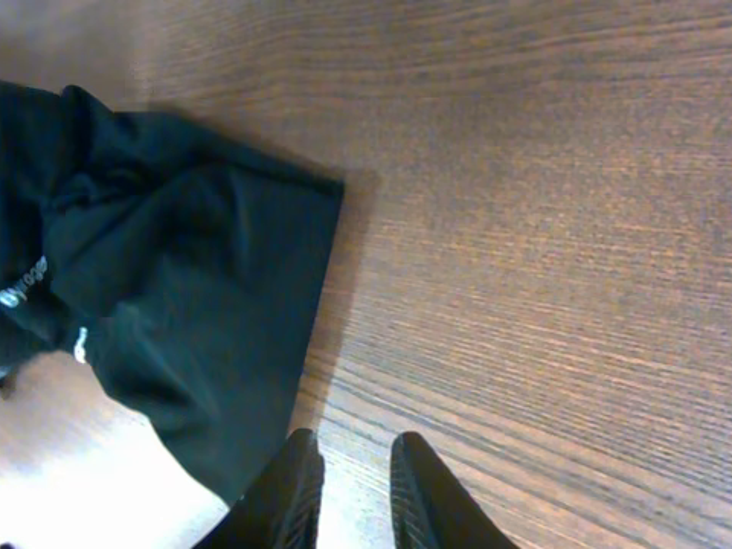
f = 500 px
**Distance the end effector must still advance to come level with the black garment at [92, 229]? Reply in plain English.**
Roughly 0.216m.

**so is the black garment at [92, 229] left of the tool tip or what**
yep

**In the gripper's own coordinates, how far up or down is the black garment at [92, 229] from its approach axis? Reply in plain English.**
Move the gripper 0.031m down.

